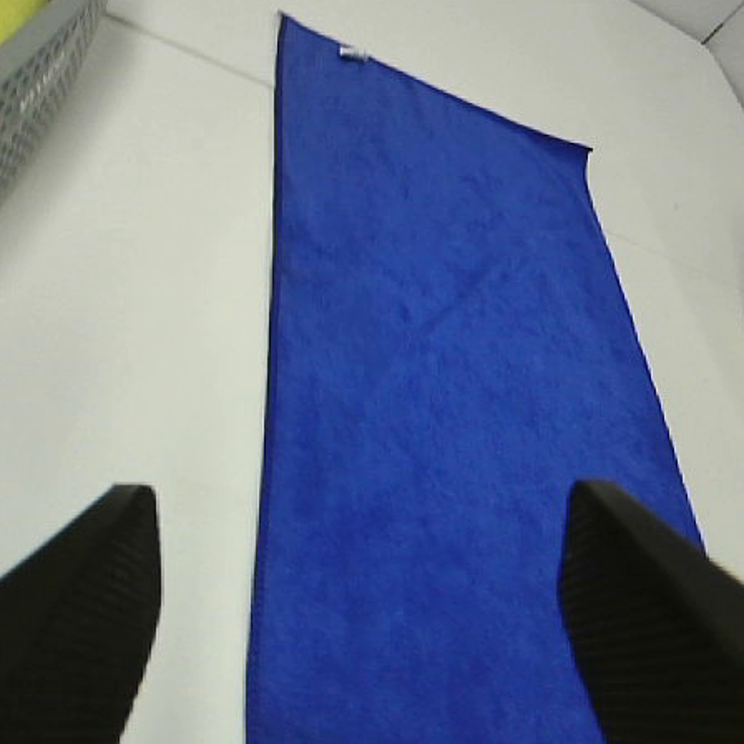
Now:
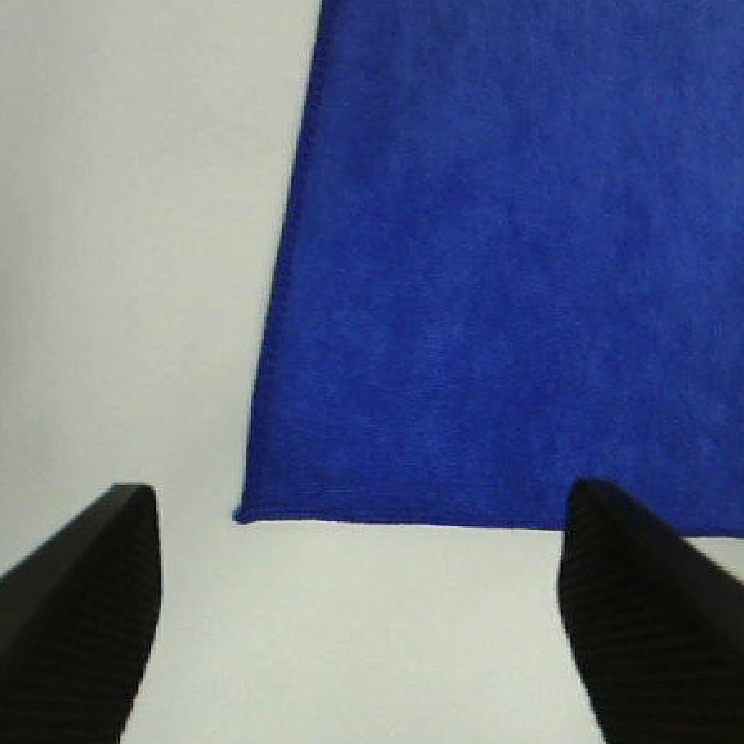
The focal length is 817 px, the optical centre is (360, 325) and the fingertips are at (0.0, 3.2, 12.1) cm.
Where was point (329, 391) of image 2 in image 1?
[304, 668]
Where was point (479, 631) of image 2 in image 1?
out of view
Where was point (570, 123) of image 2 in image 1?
[456, 462]
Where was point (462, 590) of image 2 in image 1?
out of view
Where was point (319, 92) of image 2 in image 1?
[271, 460]
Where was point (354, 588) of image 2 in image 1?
out of view
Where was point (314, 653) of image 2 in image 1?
out of view
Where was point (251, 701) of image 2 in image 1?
out of view
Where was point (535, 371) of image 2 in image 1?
[472, 647]
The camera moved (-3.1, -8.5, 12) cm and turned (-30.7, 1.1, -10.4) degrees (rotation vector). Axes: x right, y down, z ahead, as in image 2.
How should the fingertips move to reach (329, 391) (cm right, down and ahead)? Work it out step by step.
In image 1: (304, 668)
Lens distortion: small
With the camera's turn undone = (304, 668) rotated by (30.7, -1.1, 10.4) degrees = (274, 198)
Parallax in y = 198 - 391 = -193 px
Pixels from centre = 198 - 325 = -127 px
Depth = (focal length · move down - pixels from centre · move ahead) / parallax = (817 · (-8.5) - (-127) · 12) / (-193) = (-6944.5 - (-1524)) / (-193) = -5420.5 / (-193) = 28.1 cm
Right of the camera = (x - centre x) · depth / focal length = (329 - 360) · 28.1 / 817 = -1.1 cm
Down from the camera = (y - centre y) · depth / focal length = (391 - 325) · 28.1 / 817 = 2.3 cm
Offset = (right, down, depth) - fingertips = (-1.1, 2.3, 28.1) - (0.0, 3.2, 12.1) = (-1.1, -0.9, 16.0) cm
If I closed now, would that point be between the fingertips? no
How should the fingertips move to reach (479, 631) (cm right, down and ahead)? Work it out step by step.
In image 1: out of view, so can't triangulate
Estimated depth ≈ 31.1 cm
Right of the camera = (x - centre x) · depth / focal length = (479 - 360) · 31.1 / 817 = 4.5 cm
Down from the camera = (y - centre y) · depth / focal length = (631 - 325) · 31.1 / 817 = 11.6 cm
Offset = (right, down, depth) - fingertips = (4.5, 11.6, 31.1) - (0.0, 3.2, 12.1) = (4.5, 8.4, 19.0) cm
If I closed now, would that point be between the fingertips? no
